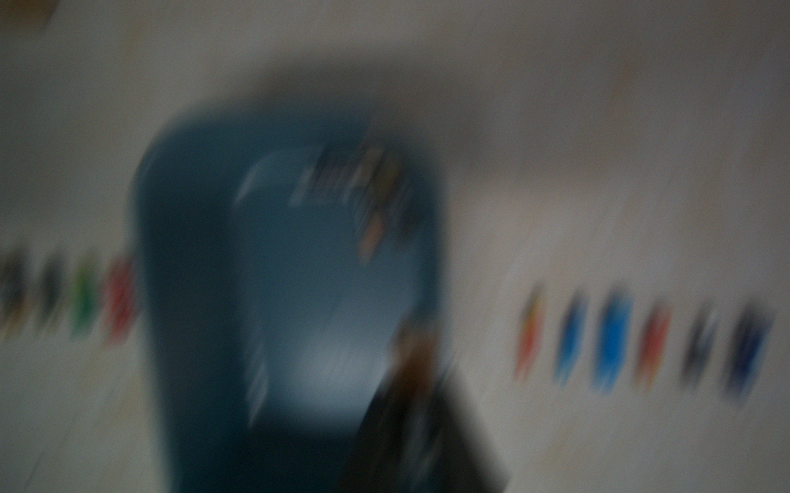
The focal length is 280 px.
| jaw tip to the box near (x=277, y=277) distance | 15.2 centimeters. |
